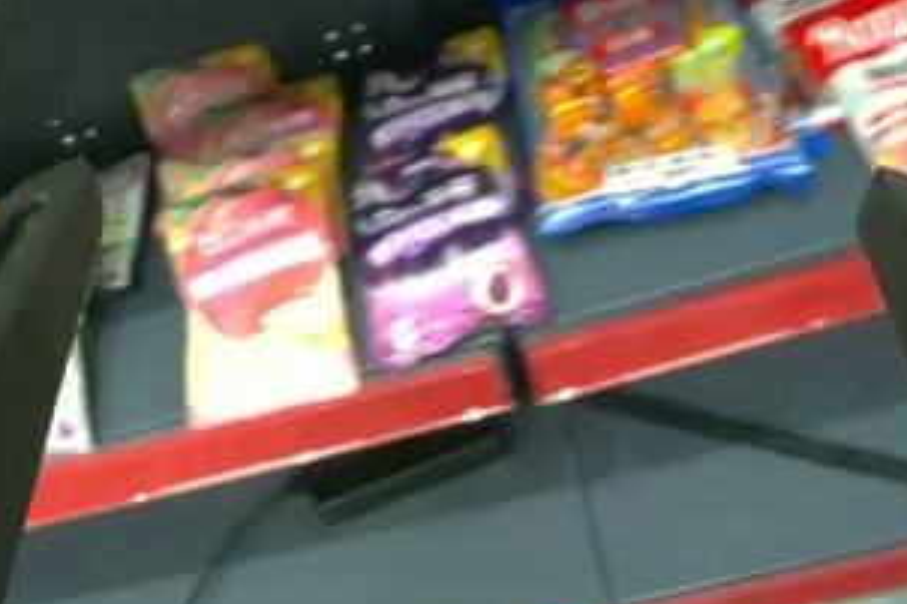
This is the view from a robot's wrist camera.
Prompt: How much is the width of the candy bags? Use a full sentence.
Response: For the candy bags, the width is 11.8 cm.

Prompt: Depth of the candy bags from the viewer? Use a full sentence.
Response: The distance from the camera to the candy bags is 62.4 cm.

